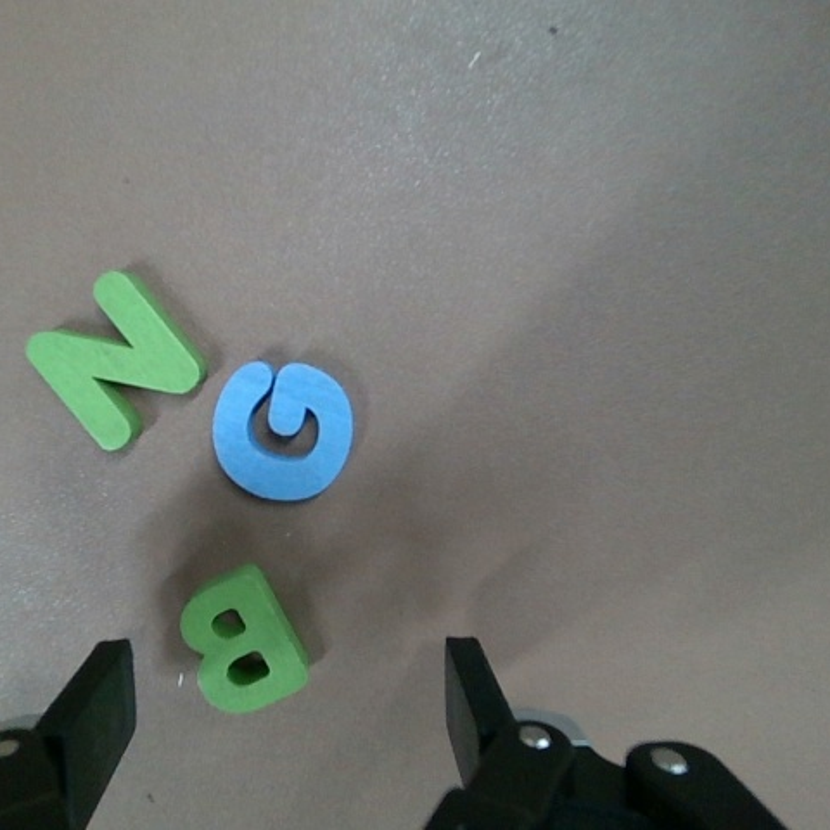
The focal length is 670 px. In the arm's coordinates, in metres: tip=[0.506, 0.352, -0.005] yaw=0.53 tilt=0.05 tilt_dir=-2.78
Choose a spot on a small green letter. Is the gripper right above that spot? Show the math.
Small green letter: pixel (242, 635)
Going straight down, the gripper lands at: (288, 661)
Gap right in the image ≈ -0.009 m
Gap up in the image ≈ 0.011 m
Image right, in the arm's axes = (cos(yaw), sin(yaw)) = (cos(0.53), sin(0.53)) = (0.863, 0.506)
Image up, in the arm's axes = (-sin(yaw), cos(yaw)) = (-0.506, 0.863)
Move = gap right × image right + gap up × image up = -0.009 × (0.863, 0.506) + 0.011 × (-0.506, 0.863) = (-0.013, 0.005) m
Target = tip + move = (0.506, 0.352) + (-0.013, 0.005) = (0.493, 0.357) m
Distance to move = √((-0.013)² + 0.005²) = 0.014 m
Lined up (within 0.02 m)? 0.014 < 0.02, so yes
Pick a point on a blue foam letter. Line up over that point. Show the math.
Blue foam letter: pixel (272, 476)
Going straight down, the gripper lands at: (288, 661)
Gap right in the image ≈ -0.002 m
Gap up in the image ≈ 0.049 m
Image right, in the arm's axes = (cos(yaw), sin(yaw)) = (cos(0.53), sin(0.53)) = (0.863, 0.506)
Image up, in the arm's axes = (-sin(yaw), cos(yaw)) = (-0.506, 0.863)
Move = gap right × image right + gap up × image up = -0.002 × (0.863, 0.506) + 0.049 × (-0.506, 0.863) = (-0.027, 0.041) m
Target = tip + move = (0.506, 0.352) + (-0.027, 0.041) = (0.479, 0.393) m
Distance to move = √((-0.027)² + 0.041²) = 0.049 m
Already lined up (within 0.02 m)? 0.049 ≥ 0.02, so no
